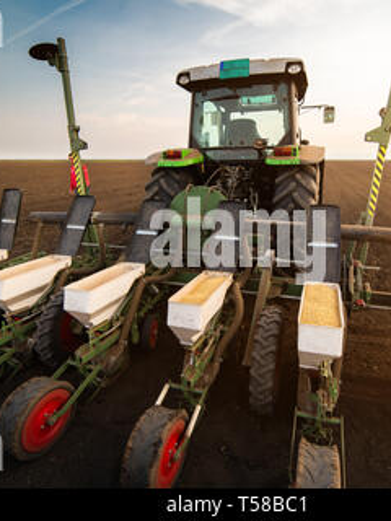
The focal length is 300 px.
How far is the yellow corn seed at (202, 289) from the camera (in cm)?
238.6
